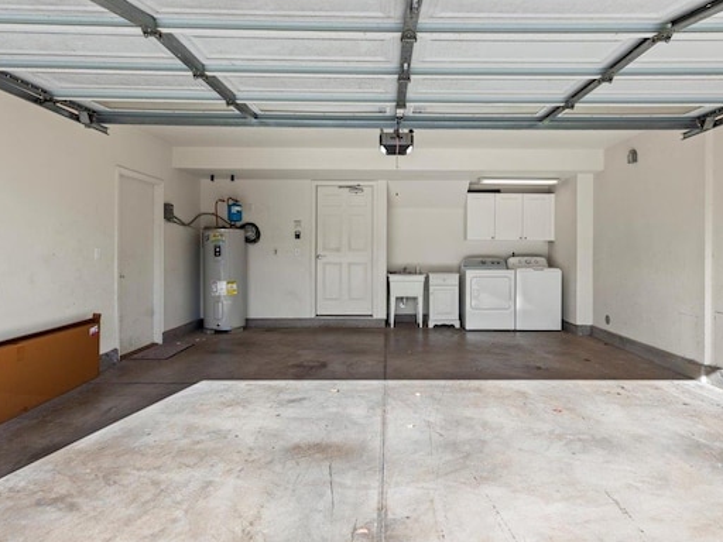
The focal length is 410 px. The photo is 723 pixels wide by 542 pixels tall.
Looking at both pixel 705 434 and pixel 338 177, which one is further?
pixel 338 177

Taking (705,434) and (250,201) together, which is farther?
(250,201)

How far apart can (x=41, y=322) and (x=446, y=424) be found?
3.18 meters

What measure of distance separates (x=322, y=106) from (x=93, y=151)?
227cm

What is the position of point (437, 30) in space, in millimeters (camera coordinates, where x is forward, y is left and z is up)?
(2011, -376, 1185)

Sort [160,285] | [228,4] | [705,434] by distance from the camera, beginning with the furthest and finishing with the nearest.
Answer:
1. [160,285]
2. [705,434]
3. [228,4]

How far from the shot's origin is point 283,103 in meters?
3.15

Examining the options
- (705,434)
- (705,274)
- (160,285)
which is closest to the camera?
(705,434)

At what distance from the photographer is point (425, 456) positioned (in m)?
2.31

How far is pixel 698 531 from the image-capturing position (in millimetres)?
1625

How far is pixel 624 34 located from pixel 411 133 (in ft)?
6.25

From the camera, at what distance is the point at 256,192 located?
20.8 feet

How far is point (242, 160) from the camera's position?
541 cm

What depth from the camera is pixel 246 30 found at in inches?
82.2

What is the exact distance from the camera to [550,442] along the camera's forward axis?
2.42m

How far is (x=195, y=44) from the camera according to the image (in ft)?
7.51

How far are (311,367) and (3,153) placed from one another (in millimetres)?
2885

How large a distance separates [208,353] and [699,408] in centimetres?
457

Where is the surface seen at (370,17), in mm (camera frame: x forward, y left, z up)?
(1971, -48, 1209)

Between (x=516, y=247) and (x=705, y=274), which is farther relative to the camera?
(x=516, y=247)

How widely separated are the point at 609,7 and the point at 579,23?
14cm

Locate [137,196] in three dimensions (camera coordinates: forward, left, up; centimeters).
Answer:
(478, 247, 82)

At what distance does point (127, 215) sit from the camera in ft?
15.1
